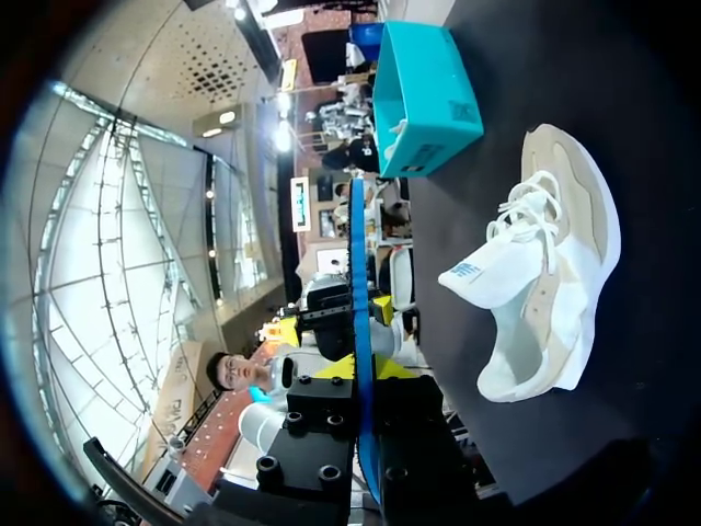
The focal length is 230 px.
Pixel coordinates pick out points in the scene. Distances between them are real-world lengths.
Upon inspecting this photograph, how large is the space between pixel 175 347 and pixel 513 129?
571.8 centimetres

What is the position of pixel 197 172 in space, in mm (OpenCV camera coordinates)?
(-4503, -2593, 4555)

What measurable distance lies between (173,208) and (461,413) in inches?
238.03

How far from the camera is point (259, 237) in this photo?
6411 millimetres

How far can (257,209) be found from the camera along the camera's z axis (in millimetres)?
6131

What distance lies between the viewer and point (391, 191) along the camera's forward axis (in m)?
2.295

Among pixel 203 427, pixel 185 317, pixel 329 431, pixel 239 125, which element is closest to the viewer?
pixel 329 431

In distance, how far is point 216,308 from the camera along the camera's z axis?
5043 mm

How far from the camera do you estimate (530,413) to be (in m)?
0.227

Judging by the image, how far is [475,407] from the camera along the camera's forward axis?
40.9cm

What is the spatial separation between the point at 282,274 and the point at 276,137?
4.285 metres

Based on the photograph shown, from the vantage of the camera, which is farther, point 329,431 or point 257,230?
point 257,230

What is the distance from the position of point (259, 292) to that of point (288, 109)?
5514 mm

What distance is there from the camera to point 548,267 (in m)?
0.132

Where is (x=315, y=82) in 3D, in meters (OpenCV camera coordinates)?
(-1.274, -4.755, 4.348)

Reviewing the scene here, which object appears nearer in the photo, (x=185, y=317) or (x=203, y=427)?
(x=203, y=427)

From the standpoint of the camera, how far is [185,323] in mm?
3961

